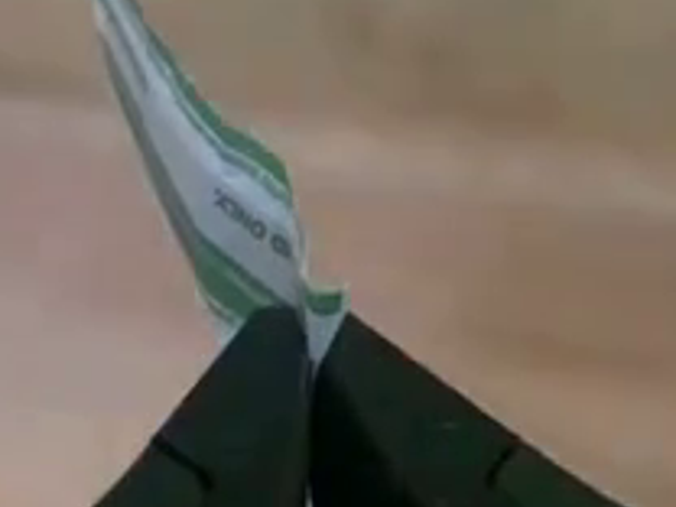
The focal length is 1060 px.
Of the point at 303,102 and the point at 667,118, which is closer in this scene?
the point at 667,118

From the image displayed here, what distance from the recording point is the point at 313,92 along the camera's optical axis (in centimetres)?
21.5

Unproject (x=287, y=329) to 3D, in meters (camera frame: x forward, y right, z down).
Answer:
(0.099, -0.005, 0.007)

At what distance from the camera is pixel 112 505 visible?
0.216 ft

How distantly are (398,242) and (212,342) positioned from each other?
0.150 feet

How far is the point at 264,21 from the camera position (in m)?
0.22

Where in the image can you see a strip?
(196, 183)

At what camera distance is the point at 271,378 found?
0.286 feet

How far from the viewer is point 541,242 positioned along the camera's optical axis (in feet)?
0.67

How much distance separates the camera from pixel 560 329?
0.665 feet

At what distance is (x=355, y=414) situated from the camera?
8.2 centimetres

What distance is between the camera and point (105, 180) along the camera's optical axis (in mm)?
230

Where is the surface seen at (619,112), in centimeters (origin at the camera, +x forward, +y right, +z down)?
(19.8, 5.1, -2.6)

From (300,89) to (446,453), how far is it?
149mm

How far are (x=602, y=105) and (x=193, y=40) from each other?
0.279 ft

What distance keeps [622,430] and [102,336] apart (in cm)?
10.9
